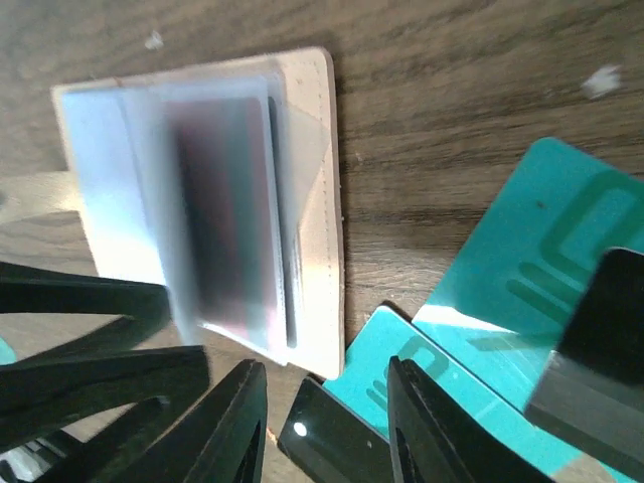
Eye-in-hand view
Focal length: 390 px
The separation between the fingertips and the holder near (317, 202) measures 2.1 inches.
The sideways correction needed to align the end effector with the black card near (336, 448) is 0.2 inches to the right.
Relative to the gripper's fingertips, the dark reddish card near (226, 211) is positioned 1.4 inches to the left, 0.9 inches up and 2.3 inches forward.
